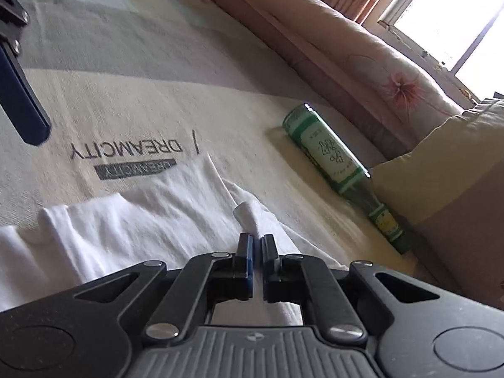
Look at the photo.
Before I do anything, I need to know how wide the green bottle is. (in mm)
49
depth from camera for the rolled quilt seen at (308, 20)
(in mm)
714
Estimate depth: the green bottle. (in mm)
390
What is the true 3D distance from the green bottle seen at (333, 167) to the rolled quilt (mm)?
495
